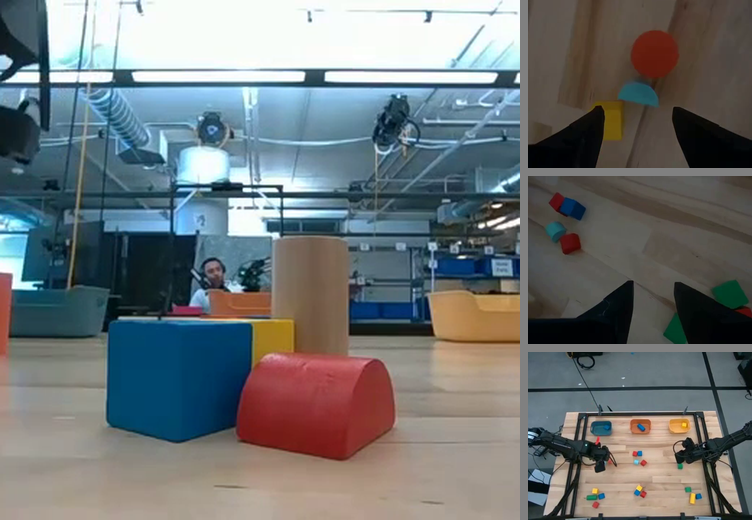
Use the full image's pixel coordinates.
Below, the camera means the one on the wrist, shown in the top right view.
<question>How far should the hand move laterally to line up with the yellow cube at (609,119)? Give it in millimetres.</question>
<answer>Approximately 26 millimetres left.</answer>
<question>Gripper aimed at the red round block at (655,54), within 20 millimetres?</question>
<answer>No</answer>
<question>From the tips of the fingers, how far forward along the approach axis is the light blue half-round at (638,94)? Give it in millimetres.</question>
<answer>The light blue half-round at (638,94) is 29 millimetres ahead.</answer>
